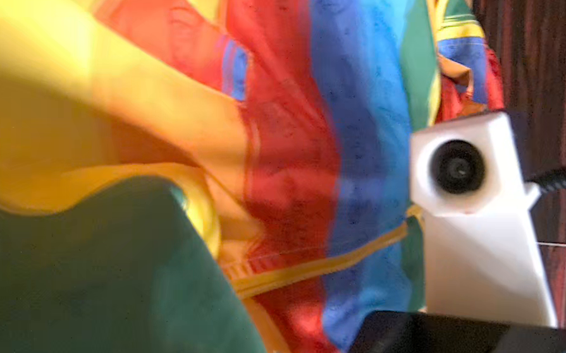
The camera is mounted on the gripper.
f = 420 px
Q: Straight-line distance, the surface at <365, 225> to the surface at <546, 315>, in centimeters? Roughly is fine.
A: 11 cm
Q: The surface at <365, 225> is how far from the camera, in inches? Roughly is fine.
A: 10 in
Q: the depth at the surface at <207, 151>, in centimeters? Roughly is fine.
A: 17 cm
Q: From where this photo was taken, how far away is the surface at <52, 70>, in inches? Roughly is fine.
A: 5 in
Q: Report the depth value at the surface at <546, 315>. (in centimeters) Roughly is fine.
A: 15 cm
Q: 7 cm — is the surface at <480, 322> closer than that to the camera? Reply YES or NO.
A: NO
